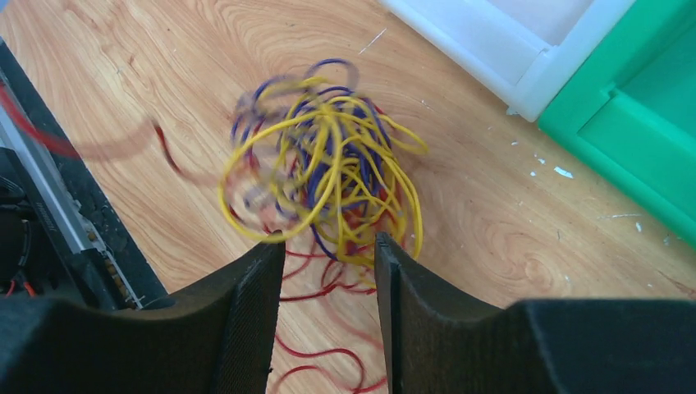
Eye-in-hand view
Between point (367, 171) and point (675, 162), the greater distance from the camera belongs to point (367, 171).
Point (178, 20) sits 283 millimetres from the camera.
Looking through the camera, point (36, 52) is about 343 millimetres away.
